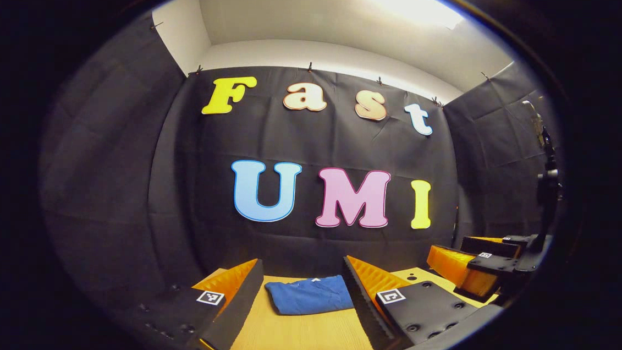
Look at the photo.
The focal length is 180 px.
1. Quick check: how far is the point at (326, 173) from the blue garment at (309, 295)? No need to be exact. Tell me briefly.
The straight-line distance between the point at (326, 173) and the blue garment at (309, 295) is 24 inches.
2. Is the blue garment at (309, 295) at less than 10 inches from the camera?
No.
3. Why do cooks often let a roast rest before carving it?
So it keeps its juices.
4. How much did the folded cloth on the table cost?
Can't tell from the photo.
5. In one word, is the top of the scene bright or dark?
Bright
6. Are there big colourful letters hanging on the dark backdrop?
Yes, there are.
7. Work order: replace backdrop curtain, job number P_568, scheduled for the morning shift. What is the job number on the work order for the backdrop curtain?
P_568
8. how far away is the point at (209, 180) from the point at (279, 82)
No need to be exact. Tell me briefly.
Measured in 3D, the distance from the point at (279, 82) to the point at (209, 180) is 30 inches.
